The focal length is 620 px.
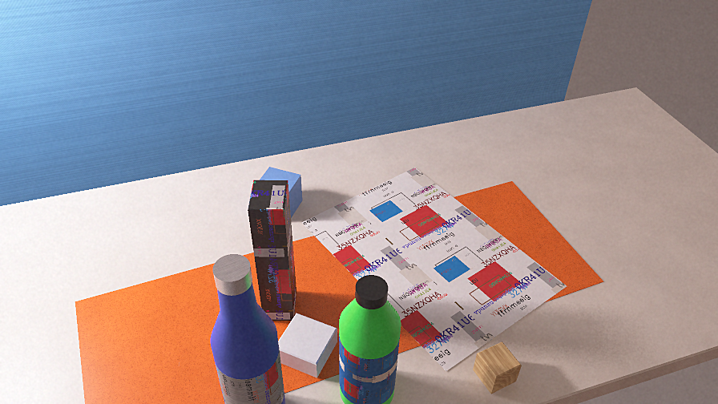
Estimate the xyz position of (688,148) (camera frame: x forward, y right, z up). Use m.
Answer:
(1.018, 0.540, 0.087)

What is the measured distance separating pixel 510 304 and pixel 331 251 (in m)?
0.241

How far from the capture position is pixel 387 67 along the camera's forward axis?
1.188 meters

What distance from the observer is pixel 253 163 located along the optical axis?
0.969 meters

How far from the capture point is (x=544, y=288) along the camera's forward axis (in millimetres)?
791

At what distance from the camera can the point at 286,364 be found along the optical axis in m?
0.697

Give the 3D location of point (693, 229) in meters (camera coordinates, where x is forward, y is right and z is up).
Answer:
(0.877, 0.472, -0.039)

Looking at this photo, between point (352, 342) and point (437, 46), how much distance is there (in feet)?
2.507

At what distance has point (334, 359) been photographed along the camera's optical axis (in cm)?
70.8

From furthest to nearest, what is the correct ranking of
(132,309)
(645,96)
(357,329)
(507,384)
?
(645,96), (132,309), (507,384), (357,329)

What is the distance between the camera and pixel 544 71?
4.345ft

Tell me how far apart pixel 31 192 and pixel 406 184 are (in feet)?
2.242

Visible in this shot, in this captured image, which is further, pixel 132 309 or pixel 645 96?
pixel 645 96

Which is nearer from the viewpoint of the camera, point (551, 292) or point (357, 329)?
point (357, 329)

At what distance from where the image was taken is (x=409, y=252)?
832mm

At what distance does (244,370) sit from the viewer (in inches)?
21.56

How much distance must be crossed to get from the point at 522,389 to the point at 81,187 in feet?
2.823
